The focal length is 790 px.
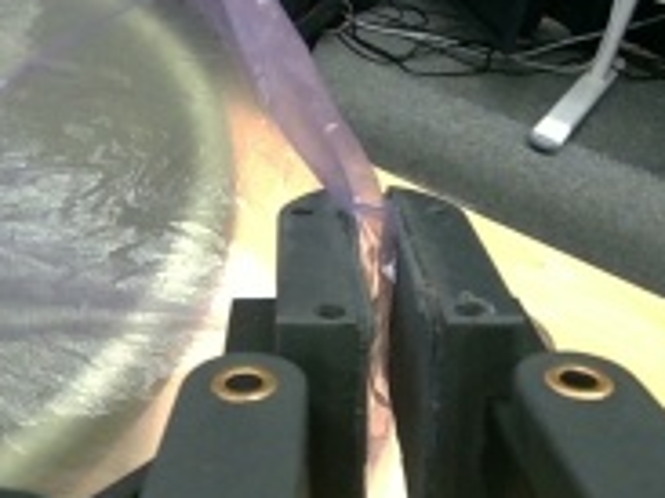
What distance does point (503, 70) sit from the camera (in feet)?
6.368

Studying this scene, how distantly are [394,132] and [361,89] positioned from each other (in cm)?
18.0

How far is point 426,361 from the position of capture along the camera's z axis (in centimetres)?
9.1

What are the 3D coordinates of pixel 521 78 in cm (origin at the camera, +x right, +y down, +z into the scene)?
(46.1, -42.0, 193.2)

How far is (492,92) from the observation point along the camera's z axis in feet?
6.127

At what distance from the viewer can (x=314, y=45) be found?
6.245ft

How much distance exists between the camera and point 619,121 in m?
1.837

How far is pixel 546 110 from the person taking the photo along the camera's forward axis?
1.831 metres

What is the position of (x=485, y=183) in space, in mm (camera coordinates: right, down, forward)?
(305, -134, 1604)

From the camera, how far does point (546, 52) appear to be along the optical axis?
1.981 m

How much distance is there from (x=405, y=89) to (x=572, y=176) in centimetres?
43.4

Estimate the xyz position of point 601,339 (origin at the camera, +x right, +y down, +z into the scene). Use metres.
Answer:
(0.138, 0.046, 0.417)

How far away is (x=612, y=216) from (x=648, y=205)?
0.326 feet

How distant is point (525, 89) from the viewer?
1.894m

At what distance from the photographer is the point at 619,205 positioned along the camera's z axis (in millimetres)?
1607
